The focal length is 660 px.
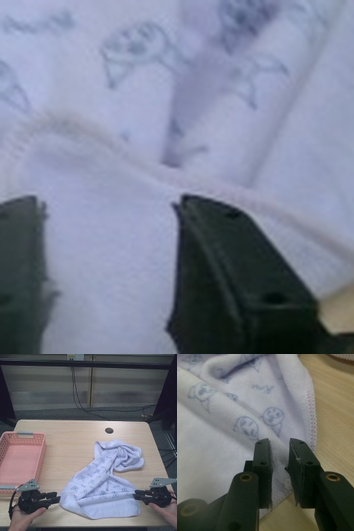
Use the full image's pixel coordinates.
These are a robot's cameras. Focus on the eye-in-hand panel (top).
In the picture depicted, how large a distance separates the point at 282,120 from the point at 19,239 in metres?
0.185

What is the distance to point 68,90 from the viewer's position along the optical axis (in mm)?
195

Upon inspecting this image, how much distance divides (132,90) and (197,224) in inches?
4.67

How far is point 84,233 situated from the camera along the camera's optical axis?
0.155 m

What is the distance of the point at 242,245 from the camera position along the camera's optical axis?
0.091m

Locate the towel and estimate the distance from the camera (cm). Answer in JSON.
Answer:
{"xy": [117, 59], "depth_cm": 21.3}

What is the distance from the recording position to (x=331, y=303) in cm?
22.5

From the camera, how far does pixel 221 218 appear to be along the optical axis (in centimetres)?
9.9

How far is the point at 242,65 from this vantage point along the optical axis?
26.3 cm

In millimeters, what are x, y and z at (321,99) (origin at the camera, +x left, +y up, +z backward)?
(-58, 32, -291)

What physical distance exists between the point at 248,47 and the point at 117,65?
3.18 inches

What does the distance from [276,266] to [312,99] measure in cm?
21.0

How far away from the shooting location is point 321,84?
0.297 metres

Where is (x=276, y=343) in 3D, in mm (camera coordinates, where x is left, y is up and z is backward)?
(-11, -18, -76)

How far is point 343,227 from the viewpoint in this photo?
0.248m
